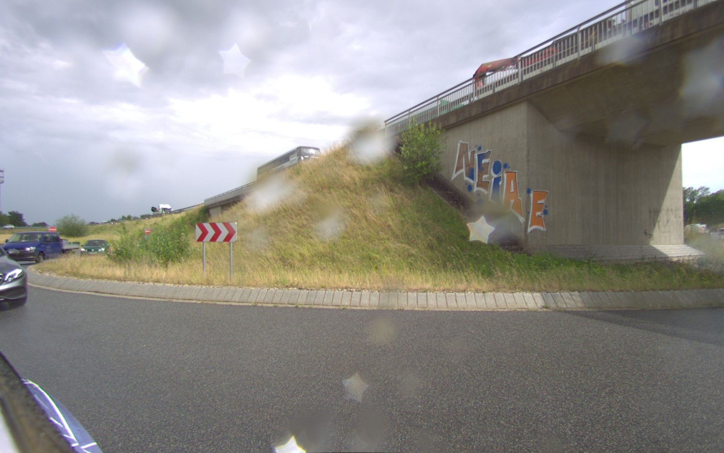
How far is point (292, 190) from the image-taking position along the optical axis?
60.1 feet

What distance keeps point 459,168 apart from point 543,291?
9837 millimetres

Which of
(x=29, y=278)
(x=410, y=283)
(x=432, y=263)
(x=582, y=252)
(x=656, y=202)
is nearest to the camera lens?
(x=410, y=283)

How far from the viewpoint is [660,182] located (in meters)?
17.4

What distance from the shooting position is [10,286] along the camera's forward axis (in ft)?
23.8

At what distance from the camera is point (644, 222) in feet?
54.8

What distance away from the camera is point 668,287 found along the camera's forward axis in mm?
7454

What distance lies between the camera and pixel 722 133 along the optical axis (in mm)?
15627

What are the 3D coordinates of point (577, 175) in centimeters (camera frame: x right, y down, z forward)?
(856, -187, 1459)

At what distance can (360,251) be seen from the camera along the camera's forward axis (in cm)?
1186

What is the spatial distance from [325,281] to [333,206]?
640cm

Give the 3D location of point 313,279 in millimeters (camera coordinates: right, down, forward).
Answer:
(-978, 1211, 8579)

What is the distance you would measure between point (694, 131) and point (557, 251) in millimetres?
8740

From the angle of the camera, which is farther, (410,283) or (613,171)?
(613,171)

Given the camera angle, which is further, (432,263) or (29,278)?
(29,278)

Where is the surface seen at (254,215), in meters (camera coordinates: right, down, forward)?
(-4.74, -0.43, 17.44)

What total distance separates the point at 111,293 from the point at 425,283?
731cm

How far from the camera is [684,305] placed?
6744 millimetres

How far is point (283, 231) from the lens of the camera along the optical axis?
13894 mm

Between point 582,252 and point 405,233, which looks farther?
point 582,252

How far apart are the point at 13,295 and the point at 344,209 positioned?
949 cm

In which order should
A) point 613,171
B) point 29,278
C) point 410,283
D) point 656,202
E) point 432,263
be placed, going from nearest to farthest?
point 410,283 < point 432,263 < point 29,278 < point 613,171 < point 656,202

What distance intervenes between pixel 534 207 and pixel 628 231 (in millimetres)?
5927
